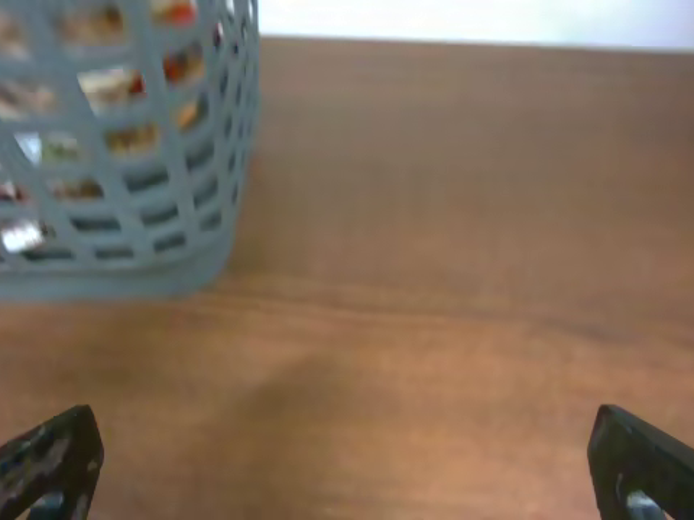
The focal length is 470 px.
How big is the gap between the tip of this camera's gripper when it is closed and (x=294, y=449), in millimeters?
144

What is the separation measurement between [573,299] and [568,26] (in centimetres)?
40.7

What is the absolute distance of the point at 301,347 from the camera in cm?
26.4

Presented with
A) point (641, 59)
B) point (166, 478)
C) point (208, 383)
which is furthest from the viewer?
point (641, 59)

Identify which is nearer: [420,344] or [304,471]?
[304,471]

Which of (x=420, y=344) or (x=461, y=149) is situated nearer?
(x=420, y=344)

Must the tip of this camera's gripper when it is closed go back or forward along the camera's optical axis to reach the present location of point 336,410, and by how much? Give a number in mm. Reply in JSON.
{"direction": "forward", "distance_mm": 143}

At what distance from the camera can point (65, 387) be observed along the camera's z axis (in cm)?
24.7

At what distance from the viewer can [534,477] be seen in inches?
8.48

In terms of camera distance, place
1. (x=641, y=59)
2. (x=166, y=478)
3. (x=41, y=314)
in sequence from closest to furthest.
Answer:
(x=166, y=478)
(x=41, y=314)
(x=641, y=59)

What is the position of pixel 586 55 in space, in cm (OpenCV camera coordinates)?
(27.5, -23.5, 53.2)

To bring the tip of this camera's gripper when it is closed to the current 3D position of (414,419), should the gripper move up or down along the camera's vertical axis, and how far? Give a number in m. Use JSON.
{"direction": "down", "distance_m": 0.046}

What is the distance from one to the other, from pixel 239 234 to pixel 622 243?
265 mm

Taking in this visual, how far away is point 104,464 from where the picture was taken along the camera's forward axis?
88 mm

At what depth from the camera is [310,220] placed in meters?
0.337

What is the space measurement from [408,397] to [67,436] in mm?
187

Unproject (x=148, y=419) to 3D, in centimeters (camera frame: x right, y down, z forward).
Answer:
(-10.0, 8.0, 23.5)

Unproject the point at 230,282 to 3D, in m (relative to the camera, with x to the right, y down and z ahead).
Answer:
(-0.073, 0.014, 0.296)

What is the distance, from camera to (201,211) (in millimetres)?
250

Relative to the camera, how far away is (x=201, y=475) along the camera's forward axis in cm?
21.6

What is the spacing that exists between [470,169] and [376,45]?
0.257 m

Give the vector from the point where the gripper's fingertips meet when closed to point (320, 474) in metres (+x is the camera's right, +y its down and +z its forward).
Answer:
(-0.013, 0.065, 0.122)

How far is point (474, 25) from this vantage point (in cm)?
54.8

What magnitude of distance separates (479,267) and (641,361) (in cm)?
10.4

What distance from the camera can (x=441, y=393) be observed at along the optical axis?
24.5 cm

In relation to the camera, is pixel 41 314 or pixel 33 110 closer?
pixel 33 110

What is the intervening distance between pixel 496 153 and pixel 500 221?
0.288ft
